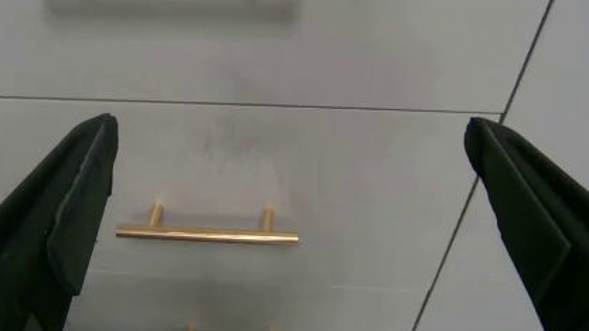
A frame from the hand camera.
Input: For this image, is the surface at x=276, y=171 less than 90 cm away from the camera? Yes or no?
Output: yes
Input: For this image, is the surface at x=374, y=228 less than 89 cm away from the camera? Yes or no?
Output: yes
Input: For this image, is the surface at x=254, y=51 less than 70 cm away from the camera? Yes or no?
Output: yes
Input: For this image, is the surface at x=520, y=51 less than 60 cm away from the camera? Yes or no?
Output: yes
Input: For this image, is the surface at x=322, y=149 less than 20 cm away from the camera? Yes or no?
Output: no
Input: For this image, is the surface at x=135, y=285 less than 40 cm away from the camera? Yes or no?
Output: no
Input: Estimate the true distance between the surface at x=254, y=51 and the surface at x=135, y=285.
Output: 34.5 cm
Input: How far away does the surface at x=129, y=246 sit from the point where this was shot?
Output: 45.8 cm
